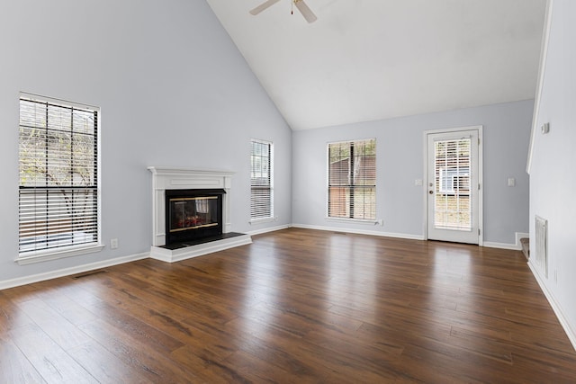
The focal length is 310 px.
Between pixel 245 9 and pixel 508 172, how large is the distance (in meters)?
5.35

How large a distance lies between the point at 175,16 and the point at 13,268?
4.19 m

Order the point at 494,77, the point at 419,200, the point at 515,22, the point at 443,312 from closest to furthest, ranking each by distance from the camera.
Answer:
the point at 443,312
the point at 515,22
the point at 494,77
the point at 419,200

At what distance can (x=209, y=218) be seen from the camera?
5637 mm

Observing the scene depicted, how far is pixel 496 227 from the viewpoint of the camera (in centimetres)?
541

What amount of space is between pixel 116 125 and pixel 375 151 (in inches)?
194

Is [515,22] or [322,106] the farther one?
[322,106]

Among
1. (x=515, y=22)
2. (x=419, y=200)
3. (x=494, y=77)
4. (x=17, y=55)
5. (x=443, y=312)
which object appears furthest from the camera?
(x=419, y=200)

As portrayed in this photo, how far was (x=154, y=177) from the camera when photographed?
4.68 meters

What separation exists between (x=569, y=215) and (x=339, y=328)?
1.86 meters

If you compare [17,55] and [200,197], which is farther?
[200,197]

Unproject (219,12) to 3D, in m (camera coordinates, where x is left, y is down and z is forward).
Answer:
(1.26, -3.28, 5.61)

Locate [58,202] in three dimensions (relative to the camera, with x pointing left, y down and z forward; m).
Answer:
(2.80, 0.13, 3.76)

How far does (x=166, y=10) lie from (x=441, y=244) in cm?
616

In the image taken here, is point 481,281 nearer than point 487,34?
Yes

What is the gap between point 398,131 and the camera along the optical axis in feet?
21.0

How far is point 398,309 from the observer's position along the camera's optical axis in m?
2.71

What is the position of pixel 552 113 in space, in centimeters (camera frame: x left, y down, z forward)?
(-240, -71, 280)

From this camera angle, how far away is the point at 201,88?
17.9 ft

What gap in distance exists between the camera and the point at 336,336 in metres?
2.23

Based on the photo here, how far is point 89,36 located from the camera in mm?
3939

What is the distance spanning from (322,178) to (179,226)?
367cm

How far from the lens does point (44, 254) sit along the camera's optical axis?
360cm
